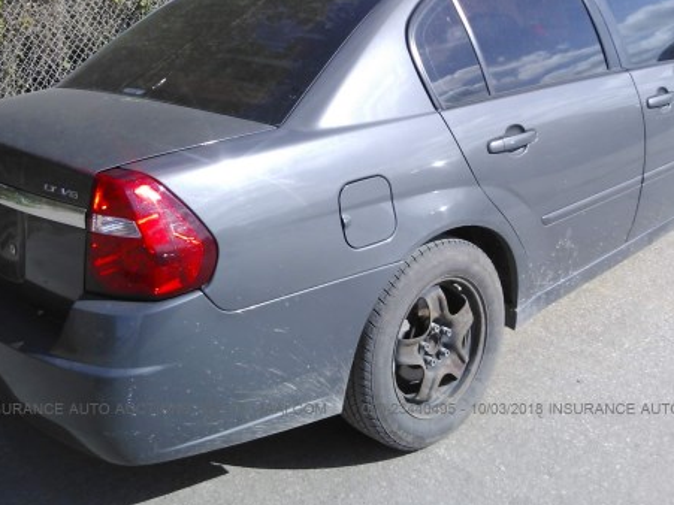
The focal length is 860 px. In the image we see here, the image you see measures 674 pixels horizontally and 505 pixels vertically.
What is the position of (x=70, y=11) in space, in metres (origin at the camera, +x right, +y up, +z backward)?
(-2.00, 1.82, -6.43)

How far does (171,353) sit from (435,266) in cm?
96

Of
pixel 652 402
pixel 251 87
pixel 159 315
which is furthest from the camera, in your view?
pixel 652 402

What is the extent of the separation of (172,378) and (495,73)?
168 cm

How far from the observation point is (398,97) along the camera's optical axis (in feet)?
9.31

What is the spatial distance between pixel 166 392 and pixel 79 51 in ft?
16.0

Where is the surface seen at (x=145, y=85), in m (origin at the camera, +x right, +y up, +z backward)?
(-0.68, 0.59, -3.05)

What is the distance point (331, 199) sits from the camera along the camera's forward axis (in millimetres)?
2538

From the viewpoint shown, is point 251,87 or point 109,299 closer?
point 109,299

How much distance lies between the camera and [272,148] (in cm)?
249

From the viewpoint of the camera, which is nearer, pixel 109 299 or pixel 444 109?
pixel 109 299

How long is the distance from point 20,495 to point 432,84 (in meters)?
1.96

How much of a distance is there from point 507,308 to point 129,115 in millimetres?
1617

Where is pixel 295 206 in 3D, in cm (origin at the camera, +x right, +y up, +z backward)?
(-12, 13, -247)

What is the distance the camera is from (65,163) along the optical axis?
2.42 meters

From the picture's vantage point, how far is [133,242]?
2.29 meters

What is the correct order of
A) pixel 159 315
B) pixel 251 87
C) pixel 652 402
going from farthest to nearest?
pixel 652 402, pixel 251 87, pixel 159 315

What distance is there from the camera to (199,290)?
233 centimetres

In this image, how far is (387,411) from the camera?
2.85m

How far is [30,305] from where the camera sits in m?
2.66

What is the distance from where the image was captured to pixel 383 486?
2893 millimetres

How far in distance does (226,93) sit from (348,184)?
0.56m

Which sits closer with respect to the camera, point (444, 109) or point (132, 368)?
point (132, 368)
